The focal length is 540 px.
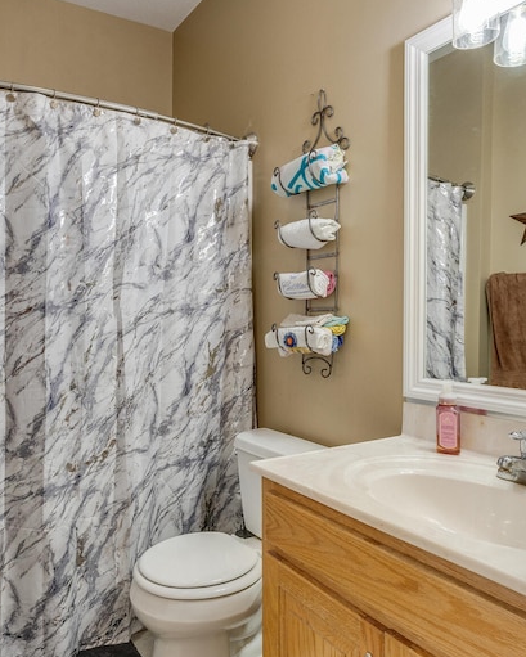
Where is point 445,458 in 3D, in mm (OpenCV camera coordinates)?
(443, 319, 1395)

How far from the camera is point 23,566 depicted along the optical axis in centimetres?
175

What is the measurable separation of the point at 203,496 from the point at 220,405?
370 millimetres

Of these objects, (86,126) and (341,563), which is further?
(86,126)

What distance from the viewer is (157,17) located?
2.67 meters

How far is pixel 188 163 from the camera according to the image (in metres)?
2.09

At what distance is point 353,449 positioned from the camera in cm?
147

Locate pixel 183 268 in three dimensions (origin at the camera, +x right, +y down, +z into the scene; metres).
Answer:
(-0.31, -0.23, 2.08)

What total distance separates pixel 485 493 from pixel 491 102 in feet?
3.10

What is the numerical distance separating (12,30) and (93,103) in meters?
0.93

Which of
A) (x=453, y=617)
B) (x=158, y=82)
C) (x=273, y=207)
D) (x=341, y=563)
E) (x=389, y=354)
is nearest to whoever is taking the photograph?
(x=453, y=617)

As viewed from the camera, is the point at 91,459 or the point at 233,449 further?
the point at 233,449

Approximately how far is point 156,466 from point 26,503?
48cm

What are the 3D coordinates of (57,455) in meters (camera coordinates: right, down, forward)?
(-0.69, 0.43, 1.77)

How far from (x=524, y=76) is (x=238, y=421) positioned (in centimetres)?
149

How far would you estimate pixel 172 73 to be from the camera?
2845 millimetres

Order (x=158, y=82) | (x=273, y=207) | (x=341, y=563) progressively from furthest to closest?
(x=158, y=82) → (x=273, y=207) → (x=341, y=563)

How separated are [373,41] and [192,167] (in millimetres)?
778

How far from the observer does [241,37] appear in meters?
2.30

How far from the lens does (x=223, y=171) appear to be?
218 cm

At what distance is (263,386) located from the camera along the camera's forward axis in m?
2.26

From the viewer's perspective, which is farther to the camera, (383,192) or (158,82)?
(158,82)

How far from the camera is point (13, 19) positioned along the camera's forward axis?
234 centimetres
